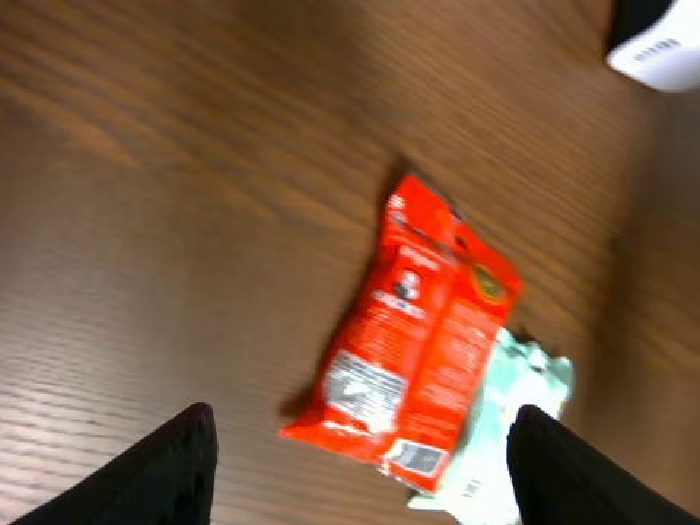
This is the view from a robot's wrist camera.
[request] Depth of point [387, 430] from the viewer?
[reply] Around 263 mm.
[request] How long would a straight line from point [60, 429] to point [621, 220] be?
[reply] Around 403 mm.
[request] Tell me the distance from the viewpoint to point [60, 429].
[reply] Around 231 mm.
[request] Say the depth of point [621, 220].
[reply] Around 374 mm.
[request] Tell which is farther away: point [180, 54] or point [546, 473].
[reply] Point [180, 54].
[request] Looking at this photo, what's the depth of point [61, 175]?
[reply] Around 225 mm.
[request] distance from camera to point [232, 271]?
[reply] Around 258 mm.
